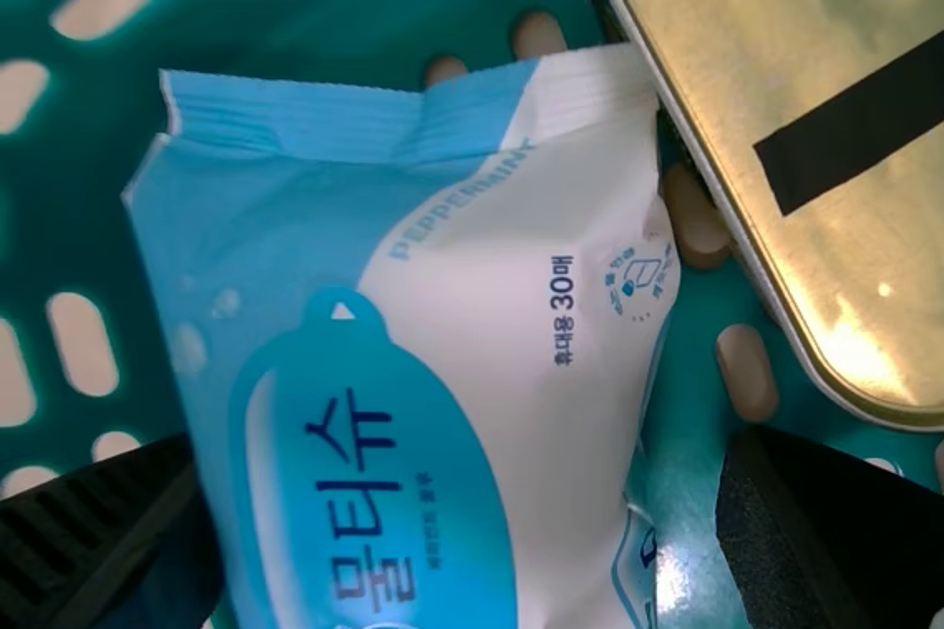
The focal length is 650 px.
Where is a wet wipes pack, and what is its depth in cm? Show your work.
Pixel: (417, 432)
Edge pixels: (195, 446), (642, 419)
Span in pixels = √((642 - 195)² + (446 - 419)²) = 448 px
Physical span ≈ 7.0 cm
Distance = focal length × physical span / span in pixels = 650 × 7.0 / 448 = 10.2 cm
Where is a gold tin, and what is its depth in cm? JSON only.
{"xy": [929, 291], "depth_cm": 8.4}
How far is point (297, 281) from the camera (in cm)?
9.1
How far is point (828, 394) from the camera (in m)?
0.089
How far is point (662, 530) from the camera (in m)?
0.146
